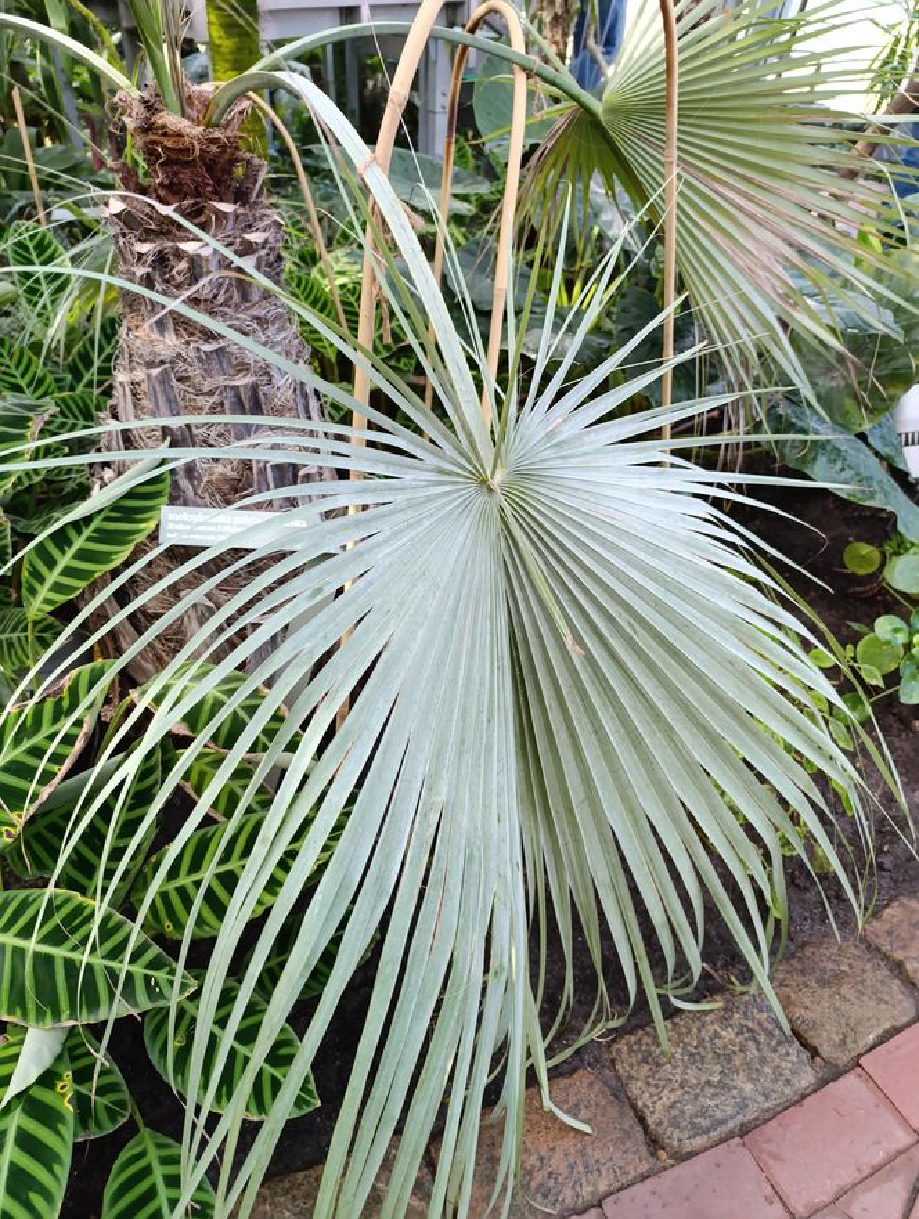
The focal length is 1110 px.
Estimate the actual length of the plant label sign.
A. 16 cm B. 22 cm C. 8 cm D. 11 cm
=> A
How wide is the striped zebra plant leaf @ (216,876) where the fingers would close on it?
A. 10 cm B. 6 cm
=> A
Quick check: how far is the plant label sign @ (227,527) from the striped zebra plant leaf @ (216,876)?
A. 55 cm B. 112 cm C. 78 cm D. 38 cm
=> D
